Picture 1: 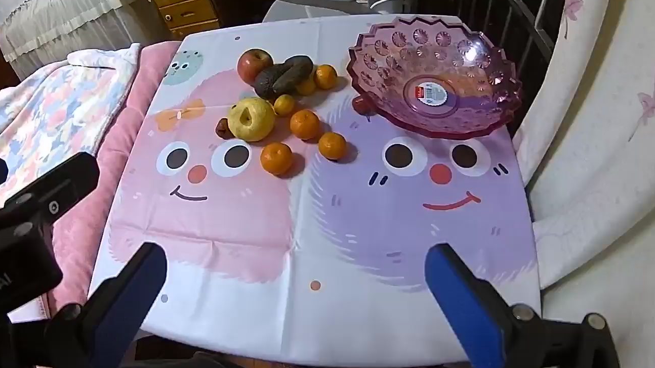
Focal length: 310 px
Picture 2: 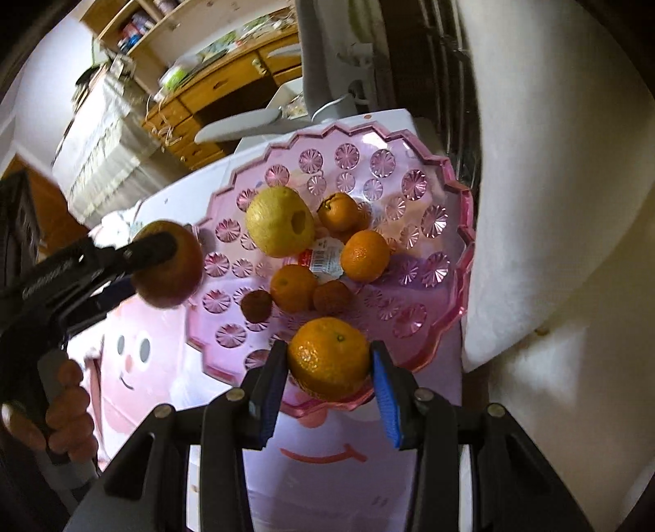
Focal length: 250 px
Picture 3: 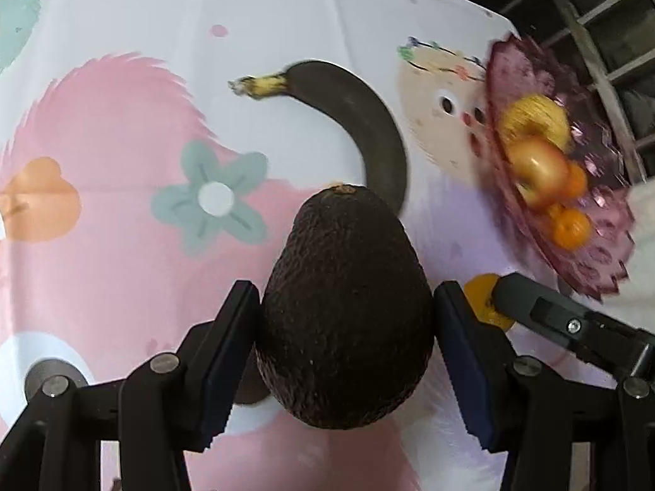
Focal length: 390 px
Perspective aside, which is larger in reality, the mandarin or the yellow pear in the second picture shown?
the yellow pear

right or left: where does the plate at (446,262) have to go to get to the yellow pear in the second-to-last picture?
left

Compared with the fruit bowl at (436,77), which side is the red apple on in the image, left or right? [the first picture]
left

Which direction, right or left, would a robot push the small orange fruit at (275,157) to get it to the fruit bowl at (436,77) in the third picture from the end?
right

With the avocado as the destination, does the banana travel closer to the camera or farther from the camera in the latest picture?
closer

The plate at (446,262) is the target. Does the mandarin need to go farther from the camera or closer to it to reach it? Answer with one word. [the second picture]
farther

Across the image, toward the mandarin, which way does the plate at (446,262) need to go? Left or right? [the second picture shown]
left

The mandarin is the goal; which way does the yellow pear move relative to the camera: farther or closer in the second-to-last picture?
closer

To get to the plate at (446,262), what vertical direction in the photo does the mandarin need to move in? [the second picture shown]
up

